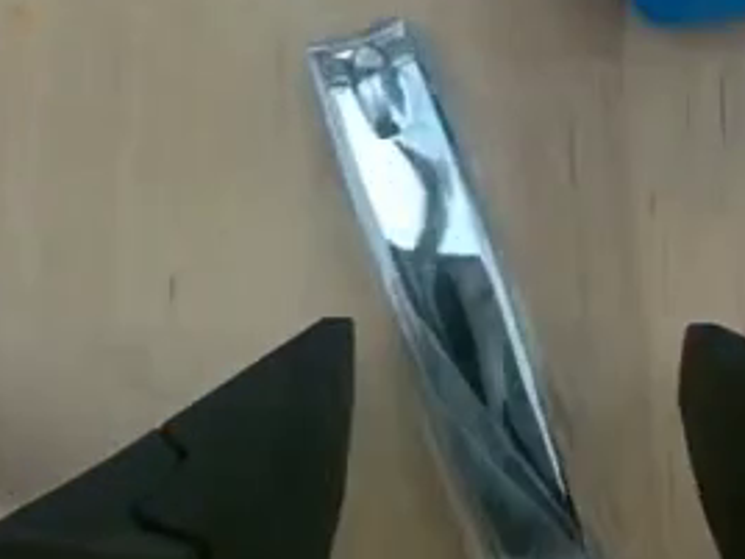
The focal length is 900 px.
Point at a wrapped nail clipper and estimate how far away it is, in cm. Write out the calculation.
Pixel: (457, 332)
Edge pixels: (413, 360), (524, 323)
Apparent size = sqrt((524 - 413)^2 + (360 - 323)^2) = 117 px
True size: about 1.4 cm
Distance from the camera = focal length * true size / apparent size = 900 * 1.4 / 117 = 10.8 cm
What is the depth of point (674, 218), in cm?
12.5
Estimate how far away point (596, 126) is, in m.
0.128
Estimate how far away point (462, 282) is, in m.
0.110
